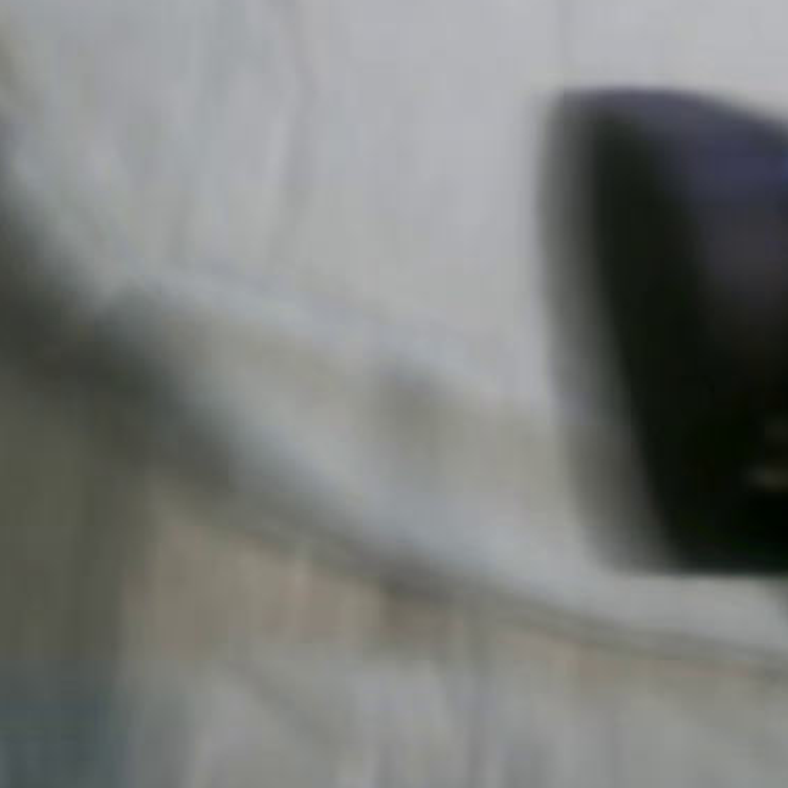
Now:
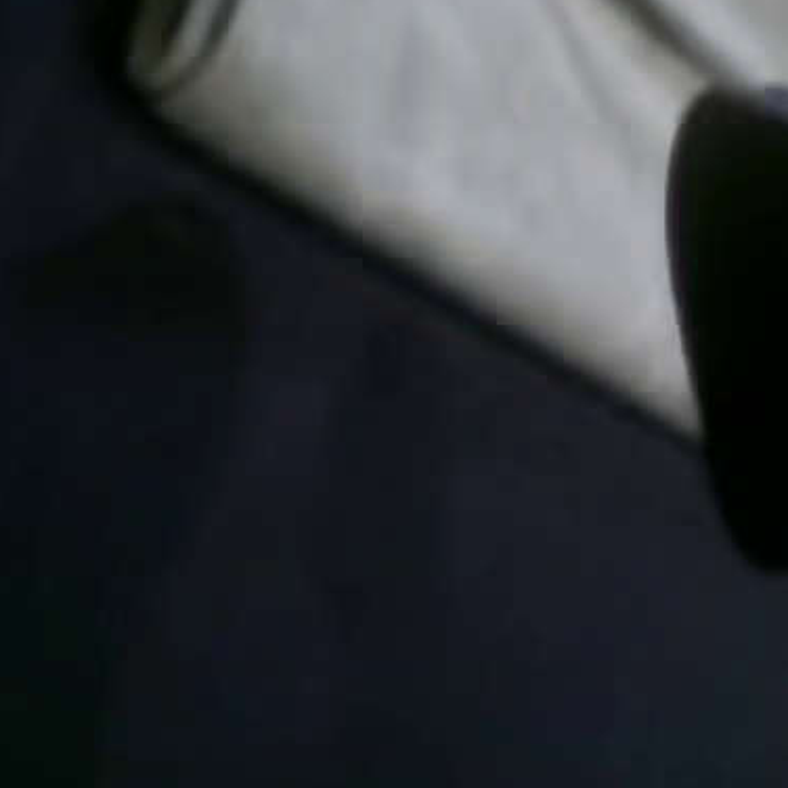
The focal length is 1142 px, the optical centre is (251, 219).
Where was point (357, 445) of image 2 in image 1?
out of view
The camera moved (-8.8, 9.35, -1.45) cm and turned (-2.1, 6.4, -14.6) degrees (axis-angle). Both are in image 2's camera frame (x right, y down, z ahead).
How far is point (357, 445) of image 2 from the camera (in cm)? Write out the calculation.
In image 1: out of view, so can't triangulate
Depth by eye ≈ 15.4 cm
